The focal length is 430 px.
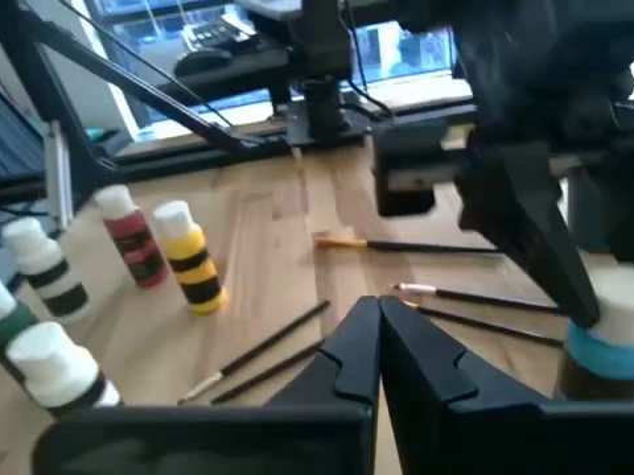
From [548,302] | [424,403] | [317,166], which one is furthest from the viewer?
[317,166]

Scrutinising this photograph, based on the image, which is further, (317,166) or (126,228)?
(317,166)

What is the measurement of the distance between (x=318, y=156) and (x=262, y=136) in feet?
0.375

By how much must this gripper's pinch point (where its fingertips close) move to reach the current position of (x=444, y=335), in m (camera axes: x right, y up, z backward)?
(0.006, 0.000, 0.031)

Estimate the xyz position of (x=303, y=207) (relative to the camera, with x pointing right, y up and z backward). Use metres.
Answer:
(-0.015, 0.035, -0.509)

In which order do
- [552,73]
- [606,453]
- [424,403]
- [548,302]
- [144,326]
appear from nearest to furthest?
[606,453] → [424,403] → [552,73] → [548,302] → [144,326]

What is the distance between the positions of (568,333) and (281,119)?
65.2cm

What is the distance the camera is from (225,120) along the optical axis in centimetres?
80.1

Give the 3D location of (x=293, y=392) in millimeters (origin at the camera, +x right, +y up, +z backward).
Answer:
(-3, -22, -60)

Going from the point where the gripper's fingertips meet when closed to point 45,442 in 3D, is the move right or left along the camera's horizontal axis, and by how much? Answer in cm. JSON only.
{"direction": "left", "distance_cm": 3.9}

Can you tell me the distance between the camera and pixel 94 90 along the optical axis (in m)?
3.289

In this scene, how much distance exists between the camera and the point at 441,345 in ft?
0.241

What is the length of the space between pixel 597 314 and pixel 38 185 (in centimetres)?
75.0

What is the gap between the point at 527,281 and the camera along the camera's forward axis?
34.4 centimetres

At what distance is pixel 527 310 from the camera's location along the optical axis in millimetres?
320

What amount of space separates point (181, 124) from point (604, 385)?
0.585 meters

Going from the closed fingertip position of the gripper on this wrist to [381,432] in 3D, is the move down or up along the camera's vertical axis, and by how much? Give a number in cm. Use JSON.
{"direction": "down", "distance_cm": 10.3}

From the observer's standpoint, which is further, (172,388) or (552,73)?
(172,388)

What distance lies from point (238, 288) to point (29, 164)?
313.8 cm

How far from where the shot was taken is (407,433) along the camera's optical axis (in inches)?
3.00

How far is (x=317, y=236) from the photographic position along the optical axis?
17.88 inches

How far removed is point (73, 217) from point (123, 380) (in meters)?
0.340

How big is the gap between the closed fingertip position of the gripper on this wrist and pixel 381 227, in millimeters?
343

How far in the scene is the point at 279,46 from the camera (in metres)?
0.949

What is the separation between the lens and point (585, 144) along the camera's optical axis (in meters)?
0.188

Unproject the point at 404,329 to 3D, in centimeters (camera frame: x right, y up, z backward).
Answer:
(1.7, -1.8, -8.2)

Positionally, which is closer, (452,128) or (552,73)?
(552,73)
